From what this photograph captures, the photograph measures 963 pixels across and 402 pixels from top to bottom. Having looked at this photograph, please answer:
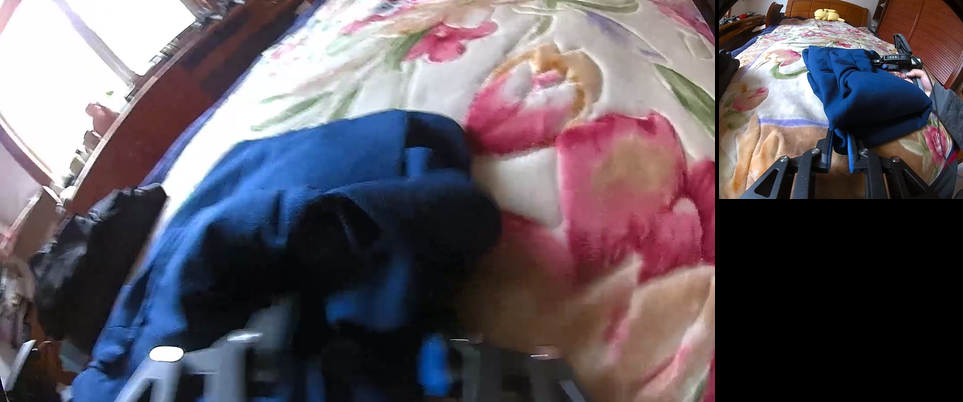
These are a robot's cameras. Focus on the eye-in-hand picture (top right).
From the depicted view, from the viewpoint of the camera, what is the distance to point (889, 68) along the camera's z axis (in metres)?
0.236

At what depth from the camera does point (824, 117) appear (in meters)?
0.151

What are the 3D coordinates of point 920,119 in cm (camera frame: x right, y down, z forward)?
(15.3, 3.5, 15.3)

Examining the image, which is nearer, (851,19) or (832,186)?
(832,186)

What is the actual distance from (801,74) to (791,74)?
0.025 meters

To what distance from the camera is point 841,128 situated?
0.343ft

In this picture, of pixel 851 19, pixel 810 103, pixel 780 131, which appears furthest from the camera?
pixel 851 19

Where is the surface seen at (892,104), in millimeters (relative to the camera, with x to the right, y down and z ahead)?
(60, 6, 112)

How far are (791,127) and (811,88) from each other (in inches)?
3.67

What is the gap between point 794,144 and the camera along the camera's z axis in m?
0.103

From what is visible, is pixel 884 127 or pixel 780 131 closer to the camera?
pixel 780 131

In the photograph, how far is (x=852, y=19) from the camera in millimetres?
1370

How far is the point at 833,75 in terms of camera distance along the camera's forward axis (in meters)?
0.142

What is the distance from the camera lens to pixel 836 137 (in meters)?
0.107

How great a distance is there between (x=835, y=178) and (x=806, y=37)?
61.4 cm

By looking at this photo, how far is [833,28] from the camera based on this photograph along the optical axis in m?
0.960

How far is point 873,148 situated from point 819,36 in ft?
1.977

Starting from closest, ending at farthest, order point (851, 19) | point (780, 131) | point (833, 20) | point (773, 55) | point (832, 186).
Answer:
point (832, 186) < point (780, 131) < point (773, 55) < point (833, 20) < point (851, 19)

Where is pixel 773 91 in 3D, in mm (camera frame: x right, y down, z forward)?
(-128, -18, 166)

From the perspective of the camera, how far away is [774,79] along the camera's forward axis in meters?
0.191

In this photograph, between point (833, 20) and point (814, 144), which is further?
point (833, 20)

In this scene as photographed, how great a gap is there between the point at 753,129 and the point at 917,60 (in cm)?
33.3

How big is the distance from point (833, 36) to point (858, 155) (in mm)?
722
